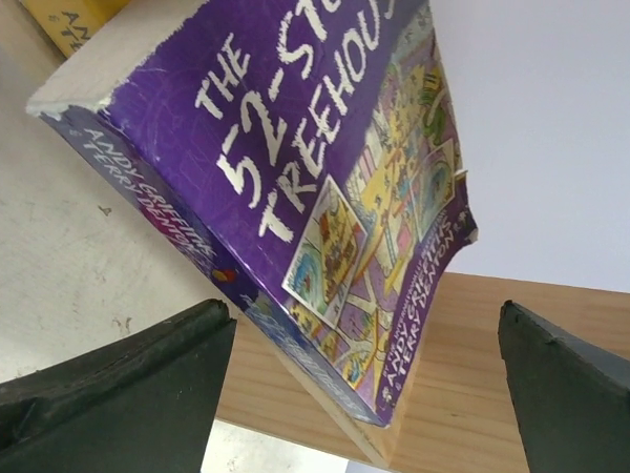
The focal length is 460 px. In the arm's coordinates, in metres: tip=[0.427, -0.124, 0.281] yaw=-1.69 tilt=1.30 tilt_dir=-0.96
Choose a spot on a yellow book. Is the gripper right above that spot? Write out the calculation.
Yellow book: pixel (78, 21)
Where the gripper would land: left of the picture
Offset right in the picture: about -0.060 m (measured in the arm's xy plane; from this camera angle, the point appears right of the landing spot)
Offset up in the picture: about 0.075 m
Picture right, in the arm's axes = (cos(yaw), sin(yaw)) = (cos(-1.69), sin(-1.69)) = (-0.119, -0.993)
Picture up, in the arm's axes = (-sin(yaw), cos(yaw)) = (0.993, -0.119)
Move = offset right * picture right + offset up * picture up = -0.060 * (-0.119, -0.993) + 0.075 * (0.993, -0.119) = (0.082, 0.051) m
New position = tip + move = (0.427, -0.124) + (0.082, 0.051) = (0.509, -0.073) m
Distance to move = sqrt(0.082^2 + 0.051^2) = 0.097 m
Lined up (within 0.02 m)? 0.097 >= 0.02, so no
